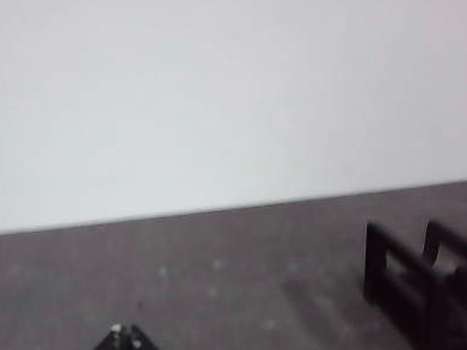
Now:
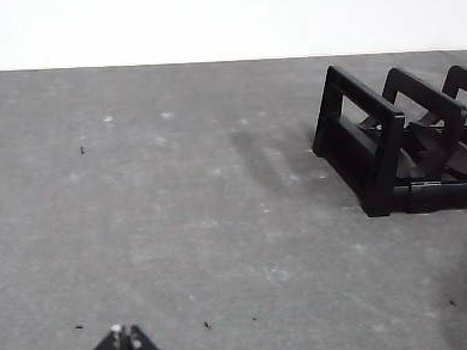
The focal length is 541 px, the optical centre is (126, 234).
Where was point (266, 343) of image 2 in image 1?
out of view
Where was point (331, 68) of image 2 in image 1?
[370, 224]
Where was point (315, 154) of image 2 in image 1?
[367, 302]
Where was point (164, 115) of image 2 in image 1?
[215, 265]
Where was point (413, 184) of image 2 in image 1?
out of view
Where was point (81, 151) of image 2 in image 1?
[140, 307]
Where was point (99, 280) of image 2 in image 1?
out of view
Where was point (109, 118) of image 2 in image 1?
[163, 271]
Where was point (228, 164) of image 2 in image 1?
[281, 316]
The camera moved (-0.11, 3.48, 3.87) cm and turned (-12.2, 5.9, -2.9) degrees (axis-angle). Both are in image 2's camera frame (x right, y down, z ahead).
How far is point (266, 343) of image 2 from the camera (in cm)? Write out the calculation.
Match in image 1: out of view, so can't triangulate
Depth ≈ 29.6 cm
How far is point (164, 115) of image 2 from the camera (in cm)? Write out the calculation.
Match in image 1: (215, 265)
Lens distortion: small
Corrected for the turn = (215, 265) rotated by (12.2, -5.9, 2.9) degrees = (160, 152)
Disparity in y = 152 − 115 = 37 px
Pixels from centre = 152 − 234 = -82 px
Depth = (focal length × move down − pixels from centre × move ahead) ÷ disparity = (541 × 3.48 − (-82) × 3.87) ÷ 37 = (1882.68 − (-317.34)) ÷ 37 = 2200.02 ÷ 37 = 59.5 cm
